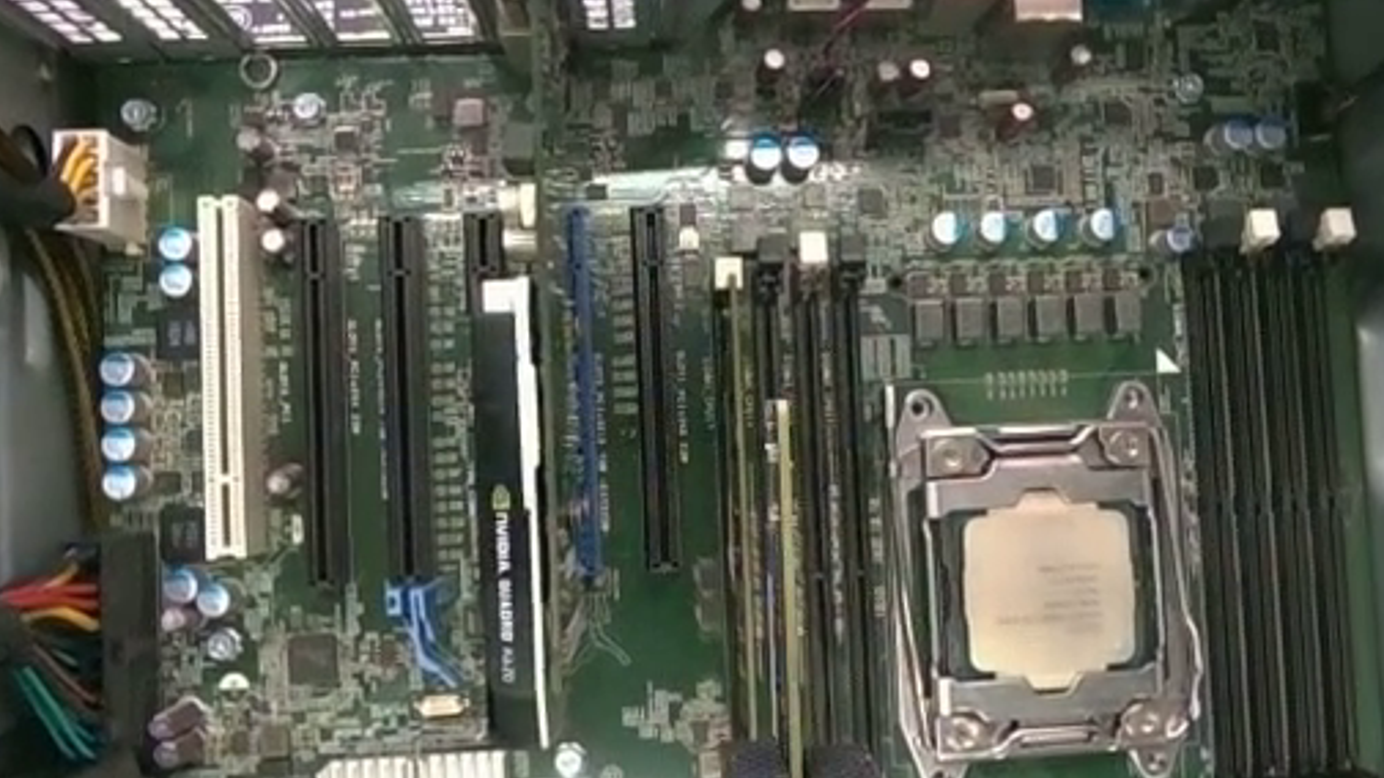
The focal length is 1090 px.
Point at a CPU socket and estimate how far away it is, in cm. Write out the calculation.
Location: (1040, 615)
Endpoints: (1029, 426), (1054, 754)
Size in the image = sqrt((1054 - 1029)^2 + (754 - 426)^2) = 329 px
Actual size ≈ 8.2 cm
Depth = focal length * actual size / size in the image = 1090 * 8.2 / 329 = 27.2 cm
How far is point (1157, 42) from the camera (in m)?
0.288
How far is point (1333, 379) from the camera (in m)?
0.286
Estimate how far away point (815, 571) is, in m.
0.271
